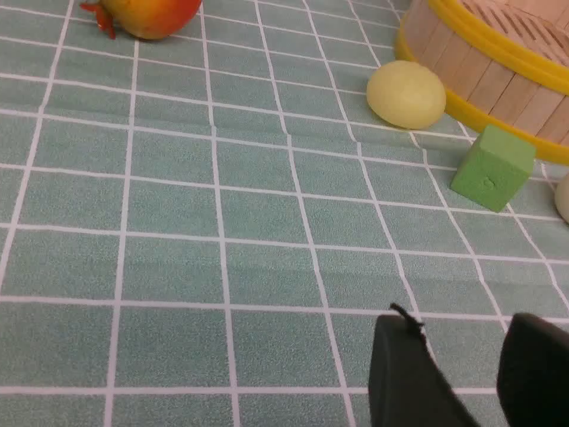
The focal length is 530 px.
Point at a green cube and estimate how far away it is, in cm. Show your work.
Location: (493, 166)
Endpoints: (477, 203), (514, 135)
Apparent size = sqrt((514 - 477)^2 + (203 - 135)^2) = 77 px
True size: about 4.7 cm
Depth = focal length * true size / apparent size = 530 * 4.7 / 77 = 32.4 cm
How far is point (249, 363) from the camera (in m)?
0.216
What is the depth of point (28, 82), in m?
0.308
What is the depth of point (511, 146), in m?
0.327
